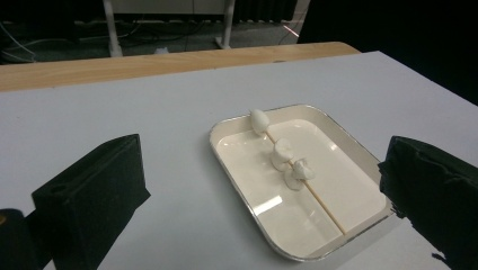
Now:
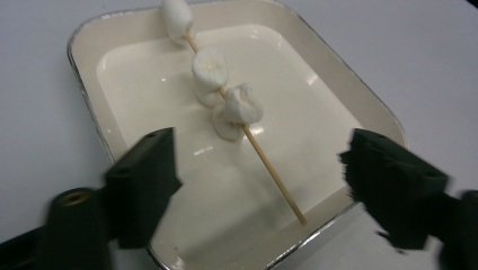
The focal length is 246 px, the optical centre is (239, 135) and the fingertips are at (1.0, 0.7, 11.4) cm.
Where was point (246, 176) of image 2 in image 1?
[306, 210]
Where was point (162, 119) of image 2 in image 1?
[255, 178]
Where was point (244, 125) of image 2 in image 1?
[304, 180]
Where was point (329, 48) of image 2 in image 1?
[347, 133]
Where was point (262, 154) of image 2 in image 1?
[317, 197]
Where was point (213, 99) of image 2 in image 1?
[284, 166]
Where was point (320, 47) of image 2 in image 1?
[341, 133]
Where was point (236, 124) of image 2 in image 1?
[299, 180]
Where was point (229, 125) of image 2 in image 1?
[295, 181]
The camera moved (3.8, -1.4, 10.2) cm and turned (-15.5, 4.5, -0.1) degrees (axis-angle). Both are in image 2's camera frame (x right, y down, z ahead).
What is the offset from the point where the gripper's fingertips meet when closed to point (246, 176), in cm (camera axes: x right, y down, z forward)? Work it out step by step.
Same point in image 1: (306, 210)
Lens distortion: small
Without the rotation = (306, 210) rotated by (15.5, -4.5, 0.1) degrees = (283, 141)
Shift in x = 283 - 246 = 37 px
Pixels from centre = 283 - 239 = 44 px
Depth = (focal length × move right - pixels from centre × move ahead) / shift = (246 × 3.8 - 44 × 10.2) / 37 = (934.8 - 448.8) / 37 = 486 / 37 = 13.1 cm
Right of the camera = (x - centre x) × depth / focal length = (246 - 239) × 13.1 / 246 = 0.4 cm
Down from the camera = (y - centre y) × depth / focal length = (176 - 135) × 13.1 / 246 = 2.2 cm
From the fingertips = (right, down, depth) - fingertips = (0.4, 2.2, 13.1) - (1.0, 0.7, 11.4) = (-0.6, 1.5, 1.7) cm
Would closing now pinch that exact spot? no
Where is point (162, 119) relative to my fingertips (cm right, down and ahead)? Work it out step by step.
Same point in image 1: (255, 178)
Lens distortion: small
Without the rotation = (255, 178) rotated by (15.5, -4.5, 0.1) degrees = (235, 111)
Shift in x = 235 - 162 = 73 px
Pixels from centre = 235 - 239 = -4 px
Depth = (focal length × move right - pixels from centre × move ahead) / shift = (246 × 3.8 - (-4) × 10.2) / 73 = (934.8 - (-40.8)) / 73 = 975.6 / 73 = 13.4 cm
Right of the camera = (x - centre x) × depth / focal length = (162 - 239) × 13.4 / 246 = -4.2 cm
Down from the camera = (y - centre y) × depth / focal length = (119 - 135) × 13.4 / 246 = -0.9 cm
From the fingertips = (right, down, depth) - fingertips = (-4.2, -0.9, 13.4) - (1.0, 0.7, 11.4) = (-5.2, -1.6, 2.0) cm
Would closing now pinch that exact spot? no
